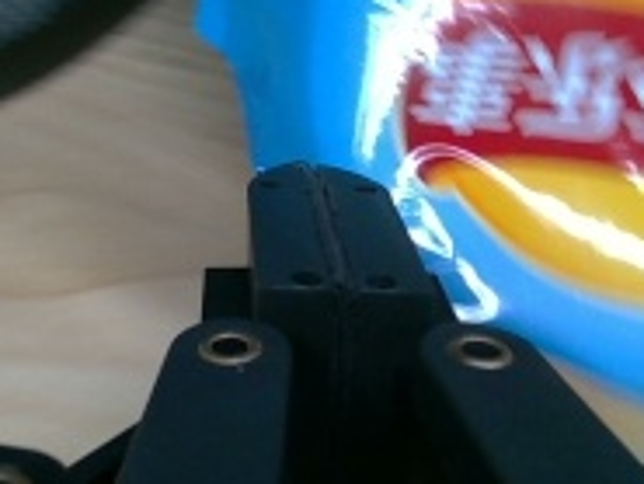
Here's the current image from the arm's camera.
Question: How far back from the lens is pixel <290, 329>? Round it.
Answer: Roughly 0.08 metres.

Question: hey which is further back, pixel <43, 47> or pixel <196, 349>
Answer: Pixel <43, 47>.

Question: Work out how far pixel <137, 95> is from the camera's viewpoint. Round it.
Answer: Roughly 0.18 metres.

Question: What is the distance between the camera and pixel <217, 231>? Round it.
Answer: Roughly 0.16 metres.

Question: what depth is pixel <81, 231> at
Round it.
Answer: Roughly 0.16 metres.

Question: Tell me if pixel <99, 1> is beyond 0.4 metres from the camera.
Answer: No.

